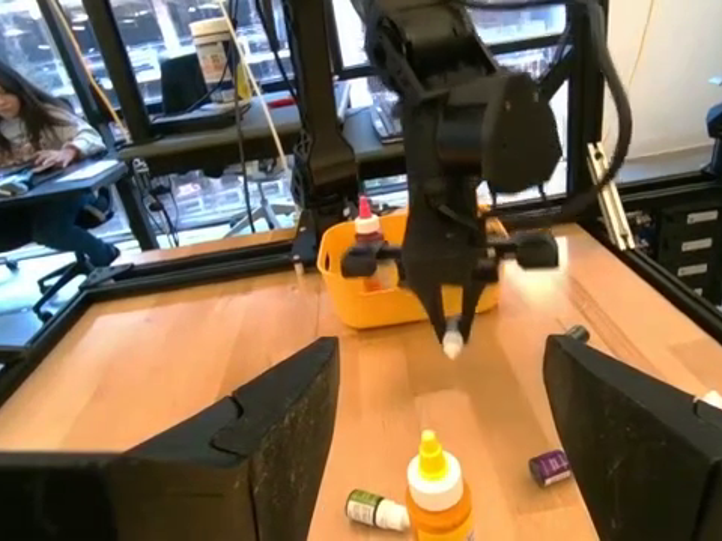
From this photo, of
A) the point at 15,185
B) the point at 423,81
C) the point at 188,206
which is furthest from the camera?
the point at 188,206

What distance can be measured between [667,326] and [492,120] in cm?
30.7

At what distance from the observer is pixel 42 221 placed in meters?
2.297

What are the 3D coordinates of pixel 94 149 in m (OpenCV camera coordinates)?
(-1.253, -0.569, 2.350)

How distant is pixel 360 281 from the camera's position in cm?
51.1

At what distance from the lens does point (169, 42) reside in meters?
2.900

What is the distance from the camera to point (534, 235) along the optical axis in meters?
0.397

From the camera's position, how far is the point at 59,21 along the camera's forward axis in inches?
111.65

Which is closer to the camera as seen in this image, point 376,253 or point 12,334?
point 376,253

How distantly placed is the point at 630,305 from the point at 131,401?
0.520 metres

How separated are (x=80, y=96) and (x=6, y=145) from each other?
907 millimetres

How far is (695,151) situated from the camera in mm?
2931

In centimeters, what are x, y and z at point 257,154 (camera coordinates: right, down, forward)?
(-20.4, -23.3, 98.6)

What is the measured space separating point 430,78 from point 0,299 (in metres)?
3.367

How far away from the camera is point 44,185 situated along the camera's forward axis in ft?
5.950

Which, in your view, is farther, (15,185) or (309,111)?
(15,185)

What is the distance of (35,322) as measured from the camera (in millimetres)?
2591

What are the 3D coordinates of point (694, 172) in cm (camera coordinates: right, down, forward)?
(50.8, -15.0, 71.1)

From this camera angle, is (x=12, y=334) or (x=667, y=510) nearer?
(x=667, y=510)

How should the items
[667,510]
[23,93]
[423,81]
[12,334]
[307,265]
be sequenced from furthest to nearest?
[12,334], [23,93], [307,265], [423,81], [667,510]

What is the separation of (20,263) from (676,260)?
3858 mm

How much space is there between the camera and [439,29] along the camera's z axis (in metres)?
0.353
